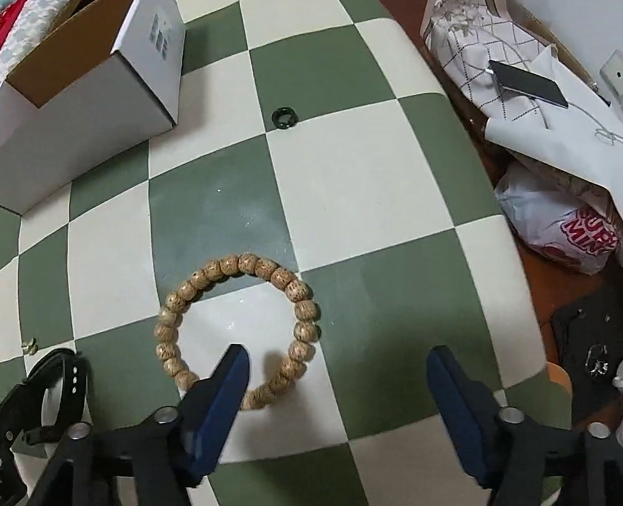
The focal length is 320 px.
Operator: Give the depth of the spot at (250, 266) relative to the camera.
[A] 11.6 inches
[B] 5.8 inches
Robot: B
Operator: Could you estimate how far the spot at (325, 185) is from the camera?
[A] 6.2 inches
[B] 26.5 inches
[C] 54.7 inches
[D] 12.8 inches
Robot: A
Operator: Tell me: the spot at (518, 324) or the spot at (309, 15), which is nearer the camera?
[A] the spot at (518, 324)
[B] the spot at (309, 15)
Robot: A
